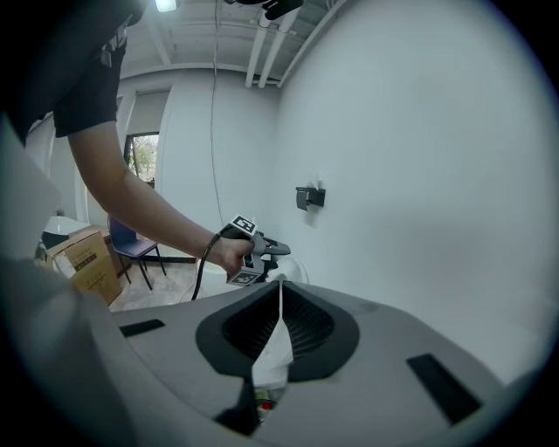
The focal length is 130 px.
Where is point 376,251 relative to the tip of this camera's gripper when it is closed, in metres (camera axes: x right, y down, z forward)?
(0.362, 0.067, 0.331)

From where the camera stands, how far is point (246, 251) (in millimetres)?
290

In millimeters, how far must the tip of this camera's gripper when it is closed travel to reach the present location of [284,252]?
270

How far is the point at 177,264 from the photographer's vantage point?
155.0cm

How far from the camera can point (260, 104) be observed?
4.999 feet

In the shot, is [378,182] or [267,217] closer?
[378,182]

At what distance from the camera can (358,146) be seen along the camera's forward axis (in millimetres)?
502

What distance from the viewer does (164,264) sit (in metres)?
1.477

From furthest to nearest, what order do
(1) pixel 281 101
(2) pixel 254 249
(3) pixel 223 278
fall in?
(1) pixel 281 101
(3) pixel 223 278
(2) pixel 254 249

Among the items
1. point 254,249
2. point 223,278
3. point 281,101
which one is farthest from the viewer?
point 281,101

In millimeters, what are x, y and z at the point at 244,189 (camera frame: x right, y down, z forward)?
(-520, -408, 1730)

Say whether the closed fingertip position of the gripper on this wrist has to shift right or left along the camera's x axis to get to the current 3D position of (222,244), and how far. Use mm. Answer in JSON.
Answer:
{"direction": "left", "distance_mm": 123}

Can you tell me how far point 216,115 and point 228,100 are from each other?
284 mm

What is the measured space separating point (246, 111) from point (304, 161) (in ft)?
4.456

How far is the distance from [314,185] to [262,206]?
1.252 meters

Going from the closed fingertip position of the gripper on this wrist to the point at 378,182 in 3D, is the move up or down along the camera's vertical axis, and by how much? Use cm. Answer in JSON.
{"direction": "up", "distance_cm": 19.8}

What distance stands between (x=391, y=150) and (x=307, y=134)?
688 mm

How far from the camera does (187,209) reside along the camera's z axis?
1.553m

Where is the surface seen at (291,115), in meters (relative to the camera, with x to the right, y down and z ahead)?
(0.086, -1.081, 1.170)

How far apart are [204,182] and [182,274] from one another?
121.7 centimetres

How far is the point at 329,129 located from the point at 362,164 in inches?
13.75

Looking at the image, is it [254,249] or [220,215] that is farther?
[220,215]

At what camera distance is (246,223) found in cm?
33.4

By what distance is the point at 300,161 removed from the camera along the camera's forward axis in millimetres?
1003

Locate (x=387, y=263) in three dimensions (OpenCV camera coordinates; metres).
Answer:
(0.372, 0.154, 0.393)

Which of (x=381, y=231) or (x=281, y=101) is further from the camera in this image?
(x=281, y=101)

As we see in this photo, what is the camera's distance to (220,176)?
5.258 feet
